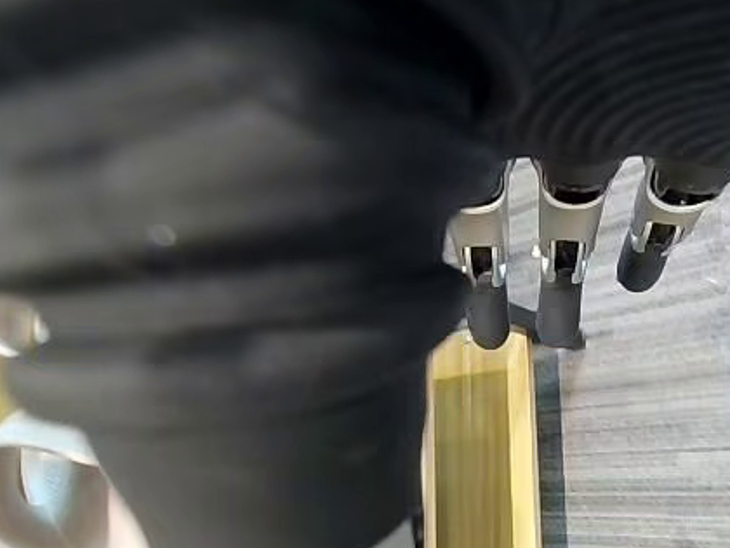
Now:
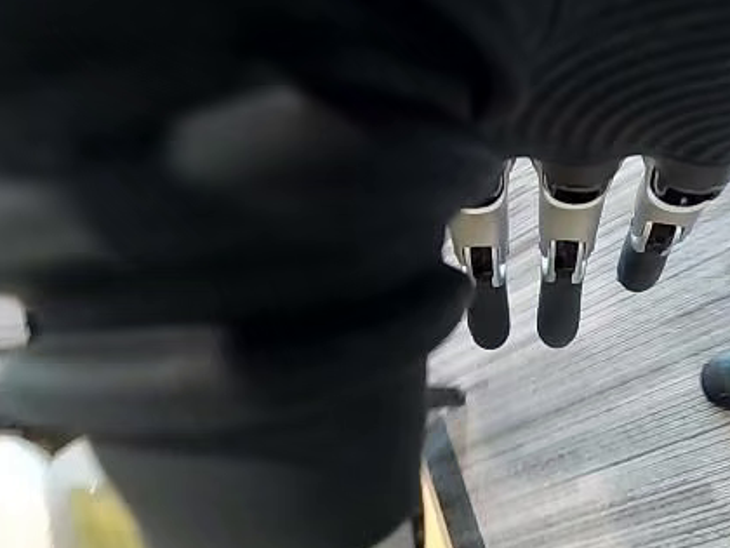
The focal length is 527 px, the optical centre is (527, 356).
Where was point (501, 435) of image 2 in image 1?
[612, 388]
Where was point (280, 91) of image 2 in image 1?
on the gripper
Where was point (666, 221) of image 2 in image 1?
on the gripper
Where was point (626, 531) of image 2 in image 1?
[716, 519]
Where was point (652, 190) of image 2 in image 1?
on the gripper
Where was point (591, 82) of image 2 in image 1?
on the gripper
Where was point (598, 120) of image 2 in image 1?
on the gripper
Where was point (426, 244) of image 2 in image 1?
on the gripper
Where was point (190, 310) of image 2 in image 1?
on the gripper
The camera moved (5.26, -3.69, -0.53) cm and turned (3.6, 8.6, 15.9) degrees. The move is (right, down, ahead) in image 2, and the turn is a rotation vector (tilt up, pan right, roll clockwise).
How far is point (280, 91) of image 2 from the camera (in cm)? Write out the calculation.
Same point in image 1: it moves with the camera, so can't triangulate
Depth by eye: about 3.8 cm
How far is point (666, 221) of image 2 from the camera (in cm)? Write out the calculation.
Same point in image 1: it moves with the camera, so can't triangulate
Depth by eye: about 13.3 cm
